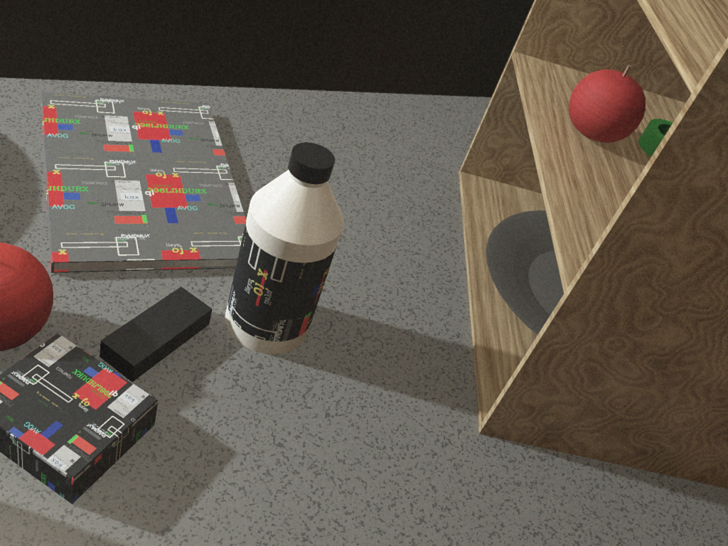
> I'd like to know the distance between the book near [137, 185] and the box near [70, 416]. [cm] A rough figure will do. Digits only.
27
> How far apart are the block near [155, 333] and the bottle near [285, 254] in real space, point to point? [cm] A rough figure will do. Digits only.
12
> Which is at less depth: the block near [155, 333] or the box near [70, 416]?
box
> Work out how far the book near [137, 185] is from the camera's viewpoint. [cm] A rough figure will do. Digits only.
67
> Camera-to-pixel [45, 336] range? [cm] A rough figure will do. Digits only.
54
